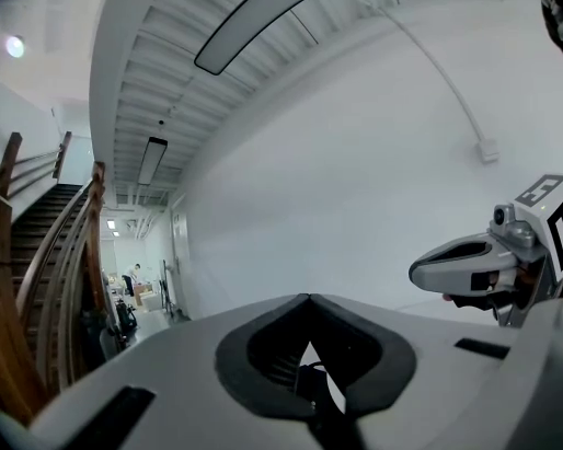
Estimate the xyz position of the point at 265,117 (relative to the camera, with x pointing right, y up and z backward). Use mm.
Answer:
(-153, 875, -1215)

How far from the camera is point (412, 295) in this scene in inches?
22.65

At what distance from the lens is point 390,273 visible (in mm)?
648

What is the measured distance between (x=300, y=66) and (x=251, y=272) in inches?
66.87

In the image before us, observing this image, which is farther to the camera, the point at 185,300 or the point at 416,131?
the point at 185,300

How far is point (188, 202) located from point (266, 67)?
2.062 meters

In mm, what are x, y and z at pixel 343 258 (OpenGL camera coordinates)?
(316, -180, -810)

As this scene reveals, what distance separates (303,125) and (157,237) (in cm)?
411.3

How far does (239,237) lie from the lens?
1450mm

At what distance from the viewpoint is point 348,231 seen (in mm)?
786

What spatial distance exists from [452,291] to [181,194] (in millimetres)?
3266

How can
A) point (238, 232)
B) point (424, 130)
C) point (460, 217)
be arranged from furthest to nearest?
point (238, 232) → point (424, 130) → point (460, 217)

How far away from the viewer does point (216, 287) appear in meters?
1.829

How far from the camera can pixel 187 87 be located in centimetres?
118.2

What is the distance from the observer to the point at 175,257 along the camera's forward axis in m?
2.998

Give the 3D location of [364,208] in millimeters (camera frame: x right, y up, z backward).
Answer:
(395, 77, -727)

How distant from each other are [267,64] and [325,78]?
623 millimetres

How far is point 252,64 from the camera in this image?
1.051m

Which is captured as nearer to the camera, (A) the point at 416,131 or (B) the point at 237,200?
(A) the point at 416,131

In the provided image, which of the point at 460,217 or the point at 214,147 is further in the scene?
the point at 214,147

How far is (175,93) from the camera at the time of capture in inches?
48.02

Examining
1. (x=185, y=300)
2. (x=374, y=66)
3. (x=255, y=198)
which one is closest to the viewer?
(x=374, y=66)

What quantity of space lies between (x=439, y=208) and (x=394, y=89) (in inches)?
25.38
